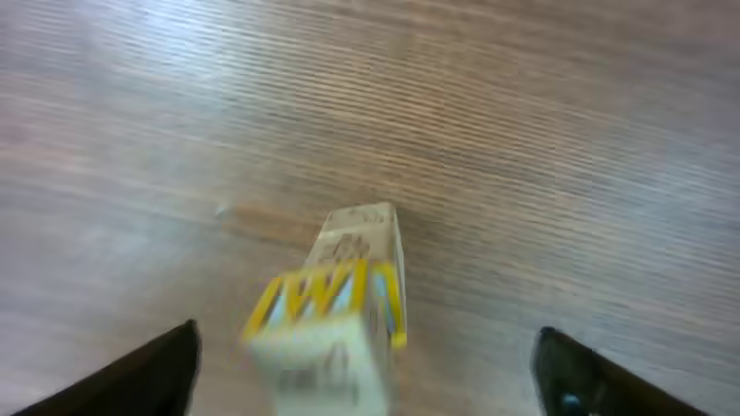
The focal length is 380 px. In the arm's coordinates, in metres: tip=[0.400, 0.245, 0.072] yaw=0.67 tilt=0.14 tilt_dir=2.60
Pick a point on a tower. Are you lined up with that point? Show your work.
Tower: pixel (337, 298)
Spot straight below the gripper: (365, 344)
Offset right in the picture ≈ -0.008 m
Offset up in the picture ≈ 0.011 m
Picture right, in the arm's axes = (cos(yaw), sin(yaw)) = (cos(0.67), sin(0.67)) = (0.784, 0.621)
Picture up, in the arm's axes = (-sin(yaw), cos(yaw)) = (-0.621, 0.784)
Move = offset right × picture right + offset up × picture up = -0.008 × (0.784, 0.621) + 0.011 × (-0.621, 0.784) = (-0.013, 0.004) m
New position = tip + move = (0.400, 0.245) + (-0.013, 0.004) = (0.387, 0.249) m
Length of the move = √((-0.013)² + 0.004²) = 0.014 m
Lined up (within 0.02 m)? 0.014 < 0.02, so yes
